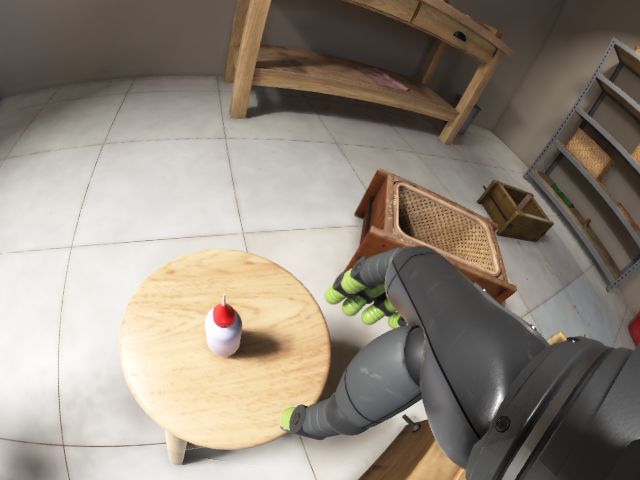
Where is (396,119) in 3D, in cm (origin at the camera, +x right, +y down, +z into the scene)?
(50.3, -79.3, 176.0)

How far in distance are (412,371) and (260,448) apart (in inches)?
21.23

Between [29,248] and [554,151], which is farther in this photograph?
[554,151]

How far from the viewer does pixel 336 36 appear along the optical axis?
150.4 centimetres

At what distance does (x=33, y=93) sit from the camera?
95.0 cm

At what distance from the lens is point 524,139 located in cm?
229.3

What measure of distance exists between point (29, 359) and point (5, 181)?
72.6cm

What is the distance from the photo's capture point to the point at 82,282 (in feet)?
1.770

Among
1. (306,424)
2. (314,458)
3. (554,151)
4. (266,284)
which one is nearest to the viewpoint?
(306,424)

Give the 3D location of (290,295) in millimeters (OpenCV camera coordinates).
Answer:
(-38, 71, 368)

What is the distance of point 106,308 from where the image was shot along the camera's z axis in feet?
1.735

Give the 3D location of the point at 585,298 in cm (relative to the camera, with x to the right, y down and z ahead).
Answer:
(155.4, 34.2, 117.7)

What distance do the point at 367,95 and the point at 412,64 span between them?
861 mm

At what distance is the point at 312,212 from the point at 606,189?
8.156 ft

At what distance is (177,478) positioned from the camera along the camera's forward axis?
36.6cm

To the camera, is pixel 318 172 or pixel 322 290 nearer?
pixel 322 290

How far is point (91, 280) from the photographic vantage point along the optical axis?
0.553m

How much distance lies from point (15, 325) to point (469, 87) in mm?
2291

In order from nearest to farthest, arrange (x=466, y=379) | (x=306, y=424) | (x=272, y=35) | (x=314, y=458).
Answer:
(x=466, y=379)
(x=306, y=424)
(x=314, y=458)
(x=272, y=35)

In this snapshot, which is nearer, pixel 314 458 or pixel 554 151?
pixel 314 458

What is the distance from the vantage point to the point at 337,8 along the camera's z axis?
1.349 m

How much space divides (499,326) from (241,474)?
1.891ft

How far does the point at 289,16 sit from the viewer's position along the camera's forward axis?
4.332 feet
